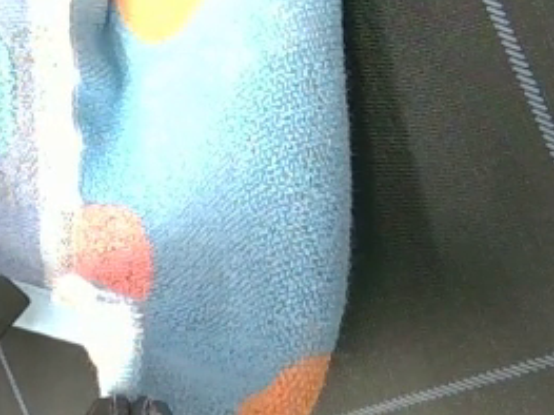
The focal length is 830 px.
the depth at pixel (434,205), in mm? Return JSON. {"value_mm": 207}
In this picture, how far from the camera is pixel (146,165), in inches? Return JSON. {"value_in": 8.5}
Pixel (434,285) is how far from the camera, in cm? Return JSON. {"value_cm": 20.9}
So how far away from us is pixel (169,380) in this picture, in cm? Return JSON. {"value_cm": 19.0}
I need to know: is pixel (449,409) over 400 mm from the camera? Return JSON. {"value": false}
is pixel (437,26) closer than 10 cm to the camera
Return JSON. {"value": false}
